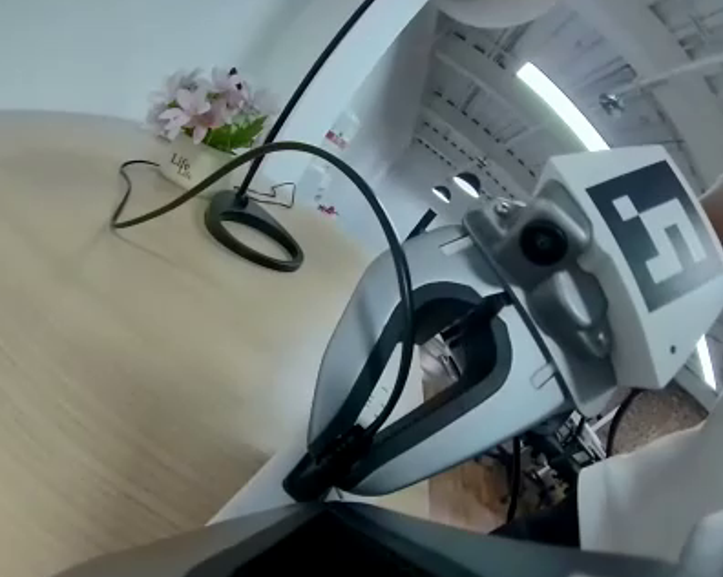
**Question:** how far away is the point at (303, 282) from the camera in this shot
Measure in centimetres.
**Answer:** 37.7cm

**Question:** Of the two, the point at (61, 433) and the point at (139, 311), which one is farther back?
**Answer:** the point at (139, 311)

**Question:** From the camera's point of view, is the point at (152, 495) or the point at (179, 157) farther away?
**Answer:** the point at (179, 157)

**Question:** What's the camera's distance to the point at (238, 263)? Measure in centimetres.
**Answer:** 30.0cm

